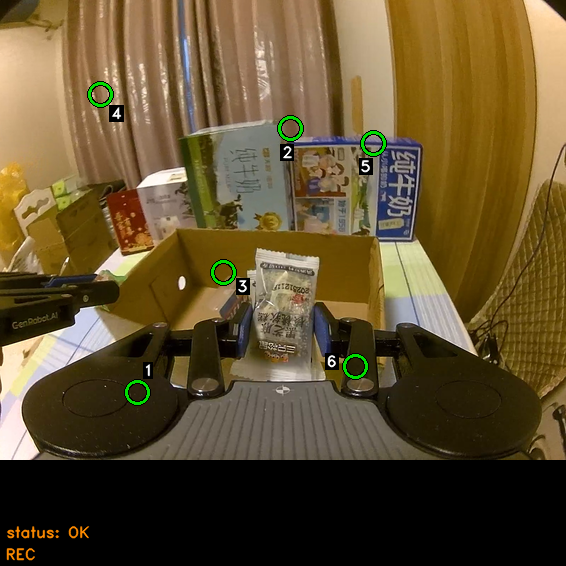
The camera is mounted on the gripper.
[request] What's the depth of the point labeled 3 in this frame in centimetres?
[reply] From the lens, the point labeled 3 is about 46.4 cm away.
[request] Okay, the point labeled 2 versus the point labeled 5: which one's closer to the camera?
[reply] Of the point labeled 2 and the point labeled 5, the one in front from the camera's view is the point labeled 5.
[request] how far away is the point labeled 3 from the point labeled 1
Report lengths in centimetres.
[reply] The Euclidean distance from the point labeled 1 to the point labeled 3 measures 42.3 cm.
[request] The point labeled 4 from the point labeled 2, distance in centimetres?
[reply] The distance separating the point labeled 4 and the point labeled 2 is roughly 130.6 cm.
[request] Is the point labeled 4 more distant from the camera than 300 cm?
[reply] no
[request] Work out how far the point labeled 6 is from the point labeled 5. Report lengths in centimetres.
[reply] The straight-line distance between the point labeled 6 and the point labeled 5 is 50.6 cm.
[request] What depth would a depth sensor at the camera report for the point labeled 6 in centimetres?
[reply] The point labeled 6 sits 6.5 cm from the camera.
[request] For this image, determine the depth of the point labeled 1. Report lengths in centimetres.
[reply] The camera sees the point labeled 1 at a depth of 4.8 cm.
